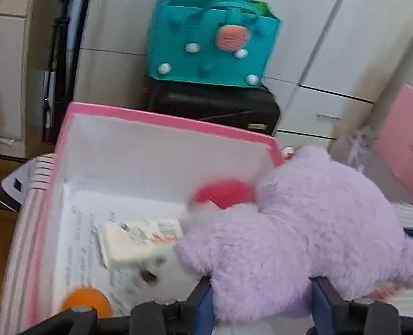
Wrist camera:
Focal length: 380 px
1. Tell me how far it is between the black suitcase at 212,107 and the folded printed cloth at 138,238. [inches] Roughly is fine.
25 inches.
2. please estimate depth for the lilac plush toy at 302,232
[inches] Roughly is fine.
6 inches.
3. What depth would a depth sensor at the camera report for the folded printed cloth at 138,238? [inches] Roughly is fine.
13 inches.
